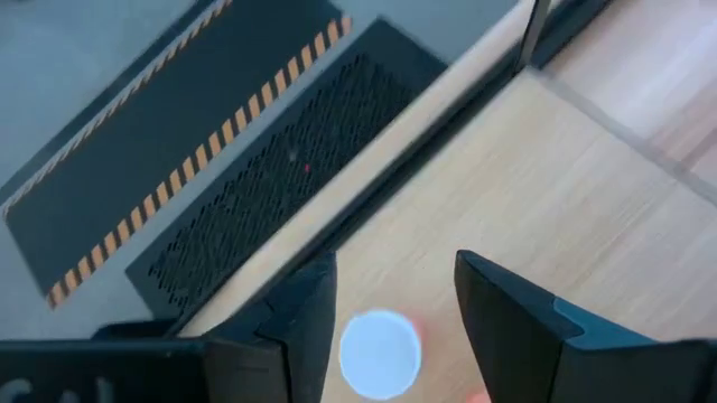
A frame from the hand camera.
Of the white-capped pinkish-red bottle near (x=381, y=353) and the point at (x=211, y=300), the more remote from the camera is the point at (x=211, y=300).
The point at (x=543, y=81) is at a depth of 188 millimeters.
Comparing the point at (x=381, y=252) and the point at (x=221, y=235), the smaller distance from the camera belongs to the point at (x=381, y=252).
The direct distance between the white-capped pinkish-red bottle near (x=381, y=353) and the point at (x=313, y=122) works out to 512 millimeters.
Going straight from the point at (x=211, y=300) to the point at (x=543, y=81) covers 242 millimeters.
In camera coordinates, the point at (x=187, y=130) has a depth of 1342 millimeters.
